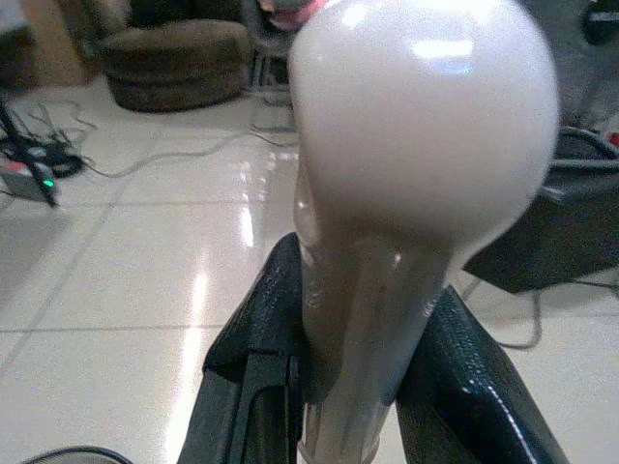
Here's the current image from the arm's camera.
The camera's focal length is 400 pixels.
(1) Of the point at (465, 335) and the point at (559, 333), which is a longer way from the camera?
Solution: point at (559, 333)
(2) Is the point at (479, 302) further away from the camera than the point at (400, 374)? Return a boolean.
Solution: True
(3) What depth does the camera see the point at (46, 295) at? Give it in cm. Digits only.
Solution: 97.1
